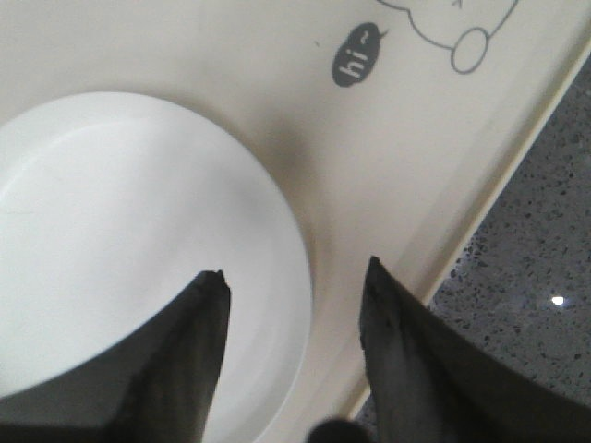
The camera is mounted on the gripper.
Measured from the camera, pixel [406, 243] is 8 inches away.
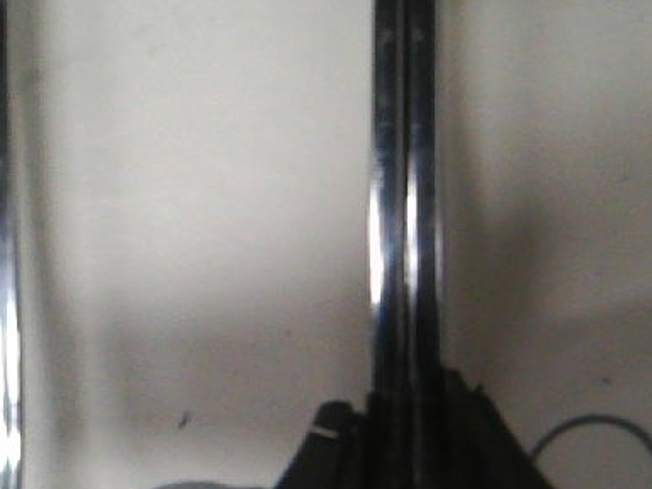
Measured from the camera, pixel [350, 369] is 5 inches away.
